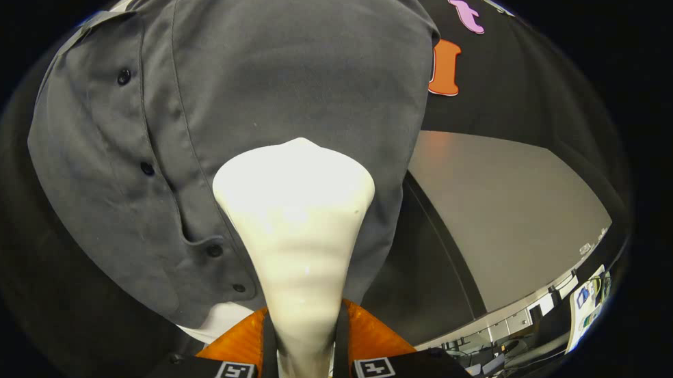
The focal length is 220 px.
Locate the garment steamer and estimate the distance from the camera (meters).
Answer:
(299, 234), 0.113 meters

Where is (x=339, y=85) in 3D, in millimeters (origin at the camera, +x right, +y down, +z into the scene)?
(5, -81, 137)

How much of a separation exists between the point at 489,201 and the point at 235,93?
26.8 centimetres

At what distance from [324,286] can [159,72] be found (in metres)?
0.20

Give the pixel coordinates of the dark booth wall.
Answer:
(518, 83)

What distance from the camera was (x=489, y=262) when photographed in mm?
141

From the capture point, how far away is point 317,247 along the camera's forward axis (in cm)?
11.3

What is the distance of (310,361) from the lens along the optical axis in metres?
0.09

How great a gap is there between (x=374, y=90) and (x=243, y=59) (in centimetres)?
9.2

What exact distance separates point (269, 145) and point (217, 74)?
7.3cm

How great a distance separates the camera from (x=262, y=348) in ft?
0.23

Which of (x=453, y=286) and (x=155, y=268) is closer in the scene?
(x=453, y=286)

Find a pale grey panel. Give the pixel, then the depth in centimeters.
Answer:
(498,213), 19.4 centimeters

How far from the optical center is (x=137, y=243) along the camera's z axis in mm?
175

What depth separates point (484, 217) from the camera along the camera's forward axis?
0.19 m

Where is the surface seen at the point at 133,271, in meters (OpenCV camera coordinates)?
(-0.277, 0.122, 0.192)

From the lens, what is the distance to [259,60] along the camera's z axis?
0.12 m

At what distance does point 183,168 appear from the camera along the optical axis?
0.15 metres

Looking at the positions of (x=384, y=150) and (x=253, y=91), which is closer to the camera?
(x=253, y=91)

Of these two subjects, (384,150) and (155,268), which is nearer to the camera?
(384,150)

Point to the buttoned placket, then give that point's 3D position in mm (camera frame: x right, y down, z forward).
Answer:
[153, 167], at (-147, -27, 138)

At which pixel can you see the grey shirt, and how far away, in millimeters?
[245, 97], 132 millimeters
